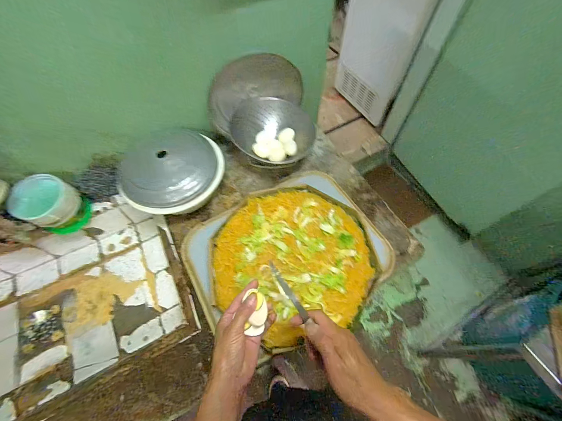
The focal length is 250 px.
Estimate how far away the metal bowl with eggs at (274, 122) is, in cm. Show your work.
Edge pixels: (229, 132), (316, 132)
Actual size ~ 25.2 cm
Apparent size = 316 - 229 = 87 px
Depth = focal length * actual size / apparent size = 250 * 25.2 / 87 = 72.4 cm
